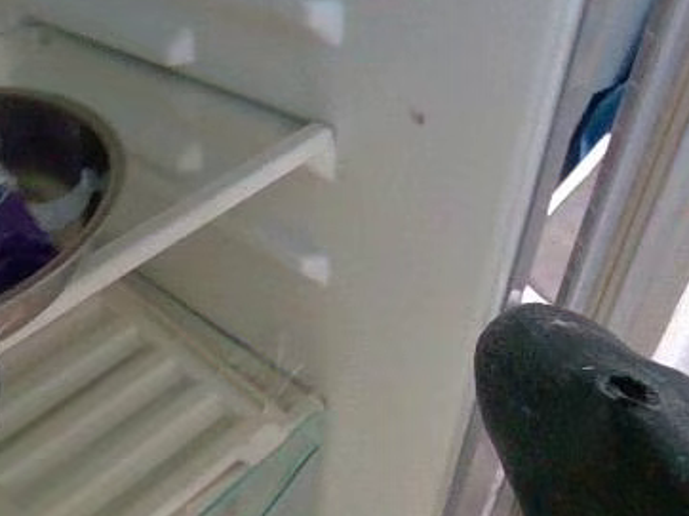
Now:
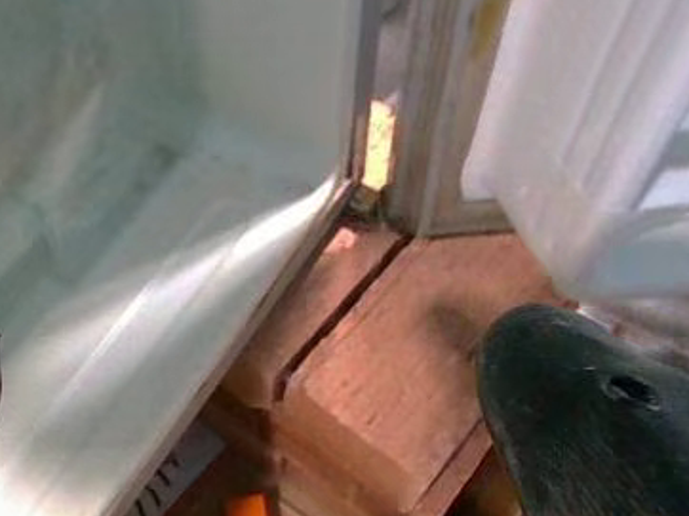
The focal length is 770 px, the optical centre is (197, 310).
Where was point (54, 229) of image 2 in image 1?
out of view
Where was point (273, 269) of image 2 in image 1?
out of view
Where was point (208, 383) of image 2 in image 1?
out of view
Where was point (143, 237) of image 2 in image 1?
out of view
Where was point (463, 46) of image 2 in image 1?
out of view
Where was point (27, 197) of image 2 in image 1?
out of view
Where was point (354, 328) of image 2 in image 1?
out of view
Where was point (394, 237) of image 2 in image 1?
out of view
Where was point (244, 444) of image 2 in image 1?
out of view
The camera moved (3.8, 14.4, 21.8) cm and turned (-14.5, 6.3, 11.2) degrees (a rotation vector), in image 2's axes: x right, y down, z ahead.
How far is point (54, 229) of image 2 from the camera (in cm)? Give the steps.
Match in image 1: out of view, so can't triangulate
Estimated depth ≈ 37.6 cm
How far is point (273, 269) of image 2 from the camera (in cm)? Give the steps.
Match in image 1: out of view, so can't triangulate
Estimated depth ≈ 39.3 cm
